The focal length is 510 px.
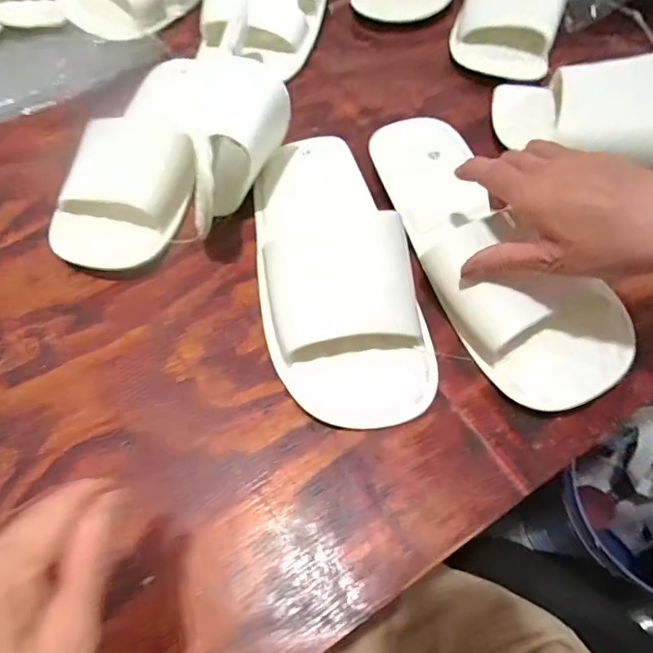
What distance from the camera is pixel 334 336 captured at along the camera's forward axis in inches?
13.87

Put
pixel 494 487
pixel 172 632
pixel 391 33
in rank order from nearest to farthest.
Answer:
1. pixel 172 632
2. pixel 494 487
3. pixel 391 33

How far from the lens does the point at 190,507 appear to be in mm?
330

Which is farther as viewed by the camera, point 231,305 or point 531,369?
point 231,305

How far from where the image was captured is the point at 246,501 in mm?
329

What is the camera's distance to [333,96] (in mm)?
510

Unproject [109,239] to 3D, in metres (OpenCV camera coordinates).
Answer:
(-0.180, -0.072, 0.425)

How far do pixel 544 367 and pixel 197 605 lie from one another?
26.8 centimetres

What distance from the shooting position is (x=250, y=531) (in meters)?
0.320

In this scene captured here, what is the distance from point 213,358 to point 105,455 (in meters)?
0.097

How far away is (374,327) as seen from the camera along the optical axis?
351 mm

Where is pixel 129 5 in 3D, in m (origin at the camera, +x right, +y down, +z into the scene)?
(-0.213, -0.348, 0.556)

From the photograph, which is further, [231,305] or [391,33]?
[391,33]

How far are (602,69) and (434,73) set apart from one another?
0.157m

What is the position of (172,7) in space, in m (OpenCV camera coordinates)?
(-0.173, -0.358, 0.575)

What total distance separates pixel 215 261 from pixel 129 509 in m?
0.197

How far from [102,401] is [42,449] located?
0.049 meters

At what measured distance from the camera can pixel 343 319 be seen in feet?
1.156

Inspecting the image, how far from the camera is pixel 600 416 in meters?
0.344

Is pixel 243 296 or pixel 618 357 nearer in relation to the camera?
pixel 618 357

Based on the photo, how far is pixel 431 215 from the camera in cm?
42.0

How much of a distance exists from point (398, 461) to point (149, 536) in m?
0.165

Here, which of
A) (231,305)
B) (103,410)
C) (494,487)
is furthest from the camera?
(231,305)
